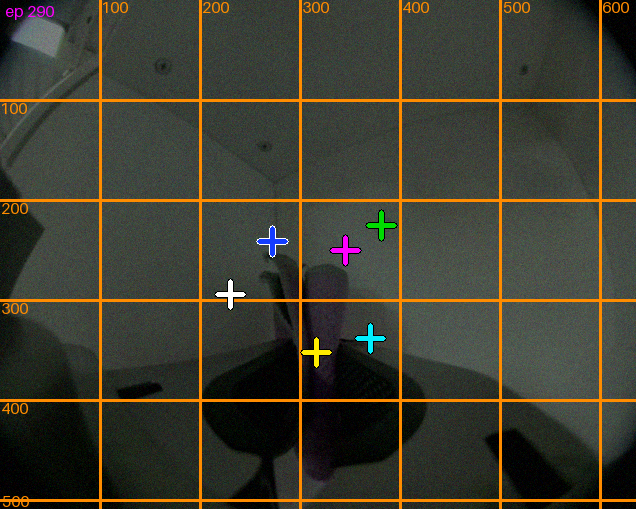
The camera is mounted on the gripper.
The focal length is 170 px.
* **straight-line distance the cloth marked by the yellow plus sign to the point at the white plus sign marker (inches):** 4
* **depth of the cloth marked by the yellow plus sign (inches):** 3
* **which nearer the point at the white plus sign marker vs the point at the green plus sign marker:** point at the white plus sign marker
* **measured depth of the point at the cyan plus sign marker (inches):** 6
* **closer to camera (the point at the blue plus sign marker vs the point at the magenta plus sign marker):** point at the magenta plus sign marker
